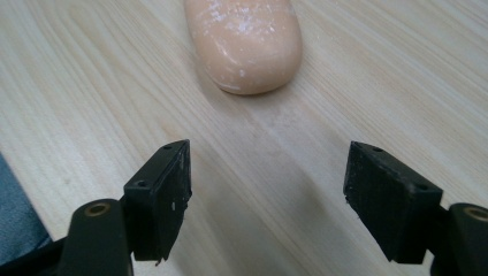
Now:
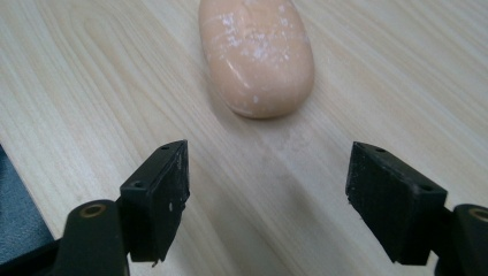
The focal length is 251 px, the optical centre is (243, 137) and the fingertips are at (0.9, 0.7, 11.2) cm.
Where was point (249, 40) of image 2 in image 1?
[233, 14]
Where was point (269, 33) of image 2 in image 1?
[254, 7]
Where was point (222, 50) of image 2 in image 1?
[206, 25]
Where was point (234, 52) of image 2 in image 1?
[218, 26]
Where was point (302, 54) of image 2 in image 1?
[288, 26]
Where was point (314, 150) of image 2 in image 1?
[306, 125]
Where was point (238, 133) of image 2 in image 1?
[227, 111]
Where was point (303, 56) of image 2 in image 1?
[289, 29]
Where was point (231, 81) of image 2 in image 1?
[217, 55]
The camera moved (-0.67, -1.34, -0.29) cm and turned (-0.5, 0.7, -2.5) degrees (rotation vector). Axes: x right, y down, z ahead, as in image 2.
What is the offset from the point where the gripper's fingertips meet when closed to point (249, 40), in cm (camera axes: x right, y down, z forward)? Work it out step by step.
Same point in image 1: (233, 14)
Lens distortion: small
With the camera's turn undone = (233, 14) rotated by (0.5, -0.7, 2.5) degrees = (235, 11)
Parallax in y = 11 - 40 = -29 px
Pixels from centre = 11 - 137 = -126 px
Depth = (focal length × move down - pixels from centre × move ahead) / parallax = (251 × (-1.34) - (-126) × (-0.29)) / (-29) = (-336.34 - 36.54) / (-29) = -372.88 / (-29) = 12.9 cm
Right of the camera = (x - centre x) × depth / focal length = (249 - 243) × 12.9 / 251 = 0.3 cm
Down from the camera = (y - centre y) × depth / focal length = (40 - 137) × 12.9 / 251 = -5.0 cm
Offset = (right, down, depth) - fingertips = (0.3, -5.0, 12.9) - (0.9, 0.7, 11.2) = (-0.6, -5.7, 1.7) cm
Would the fingertips close on that exact spot? no
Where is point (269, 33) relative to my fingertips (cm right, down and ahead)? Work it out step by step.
Same point in image 1: (254, 7)
Lens distortion: small
With the camera's turn undone = (254, 7) rotated by (0.5, -0.7, 2.5) degrees = (257, 5)
Parallax in y = 5 - 33 = -28 px
Pixels from centre = 5 - 137 = -132 px
Depth = (focal length × move down - pixels from centre × move ahead) / parallax = (251 × (-1.34) - (-132) × (-0.29)) / (-28) = (-336.34 - 38.28) / (-28) = -374.62 / (-28) = 13.4 cm
Right of the camera = (x - centre x) × depth / focal length = (269 - 243) × 13.4 / 251 = 1.4 cm
Down from the camera = (y - centre y) × depth / focal length = (33 - 137) × 13.4 / 251 = -5.6 cm
Offset = (right, down, depth) - fingertips = (1.4, -5.6, 13.4) - (0.9, 0.7, 11.2) = (0.5, -6.3, 2.2) cm
Would the fingertips close on that exact spot? no
